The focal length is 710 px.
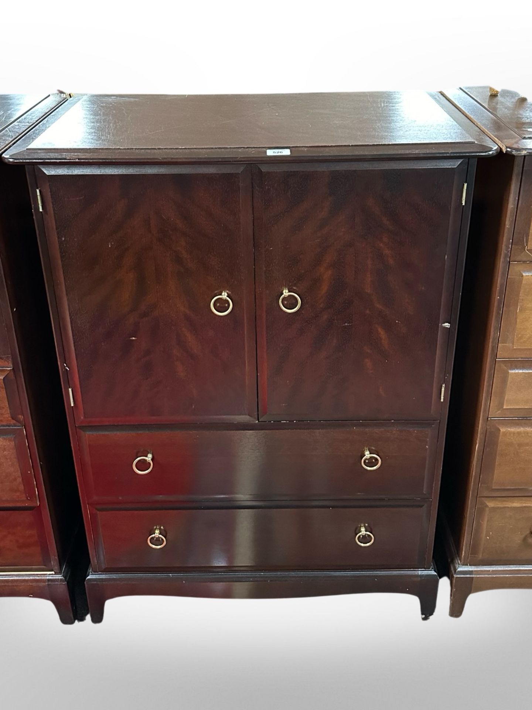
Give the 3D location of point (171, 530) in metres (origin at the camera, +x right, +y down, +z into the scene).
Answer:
(-0.20, 0.38, 1.53)

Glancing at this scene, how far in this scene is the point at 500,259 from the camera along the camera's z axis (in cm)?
127

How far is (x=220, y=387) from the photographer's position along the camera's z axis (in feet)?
4.51

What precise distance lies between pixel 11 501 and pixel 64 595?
0.26 metres

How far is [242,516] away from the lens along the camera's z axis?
1516 mm

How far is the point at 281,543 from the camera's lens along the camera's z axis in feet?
5.07

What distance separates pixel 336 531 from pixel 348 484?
0.41 feet

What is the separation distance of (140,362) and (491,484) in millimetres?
763

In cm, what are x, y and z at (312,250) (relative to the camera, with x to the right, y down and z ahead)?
(8, -18, 125)

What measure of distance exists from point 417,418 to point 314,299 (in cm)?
34

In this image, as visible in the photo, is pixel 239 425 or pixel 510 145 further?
pixel 239 425

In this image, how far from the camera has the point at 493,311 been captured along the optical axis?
4.32 feet

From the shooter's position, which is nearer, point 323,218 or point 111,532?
point 323,218

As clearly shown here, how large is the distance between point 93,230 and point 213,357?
0.32m

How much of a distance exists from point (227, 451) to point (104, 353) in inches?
12.6

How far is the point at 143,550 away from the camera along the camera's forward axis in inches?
61.1

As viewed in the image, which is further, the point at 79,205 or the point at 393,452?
the point at 393,452

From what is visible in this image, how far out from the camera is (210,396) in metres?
1.38

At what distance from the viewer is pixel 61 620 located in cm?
161

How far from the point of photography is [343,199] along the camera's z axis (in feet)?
3.95

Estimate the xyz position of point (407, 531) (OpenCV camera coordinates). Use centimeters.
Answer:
(30, 38, 153)
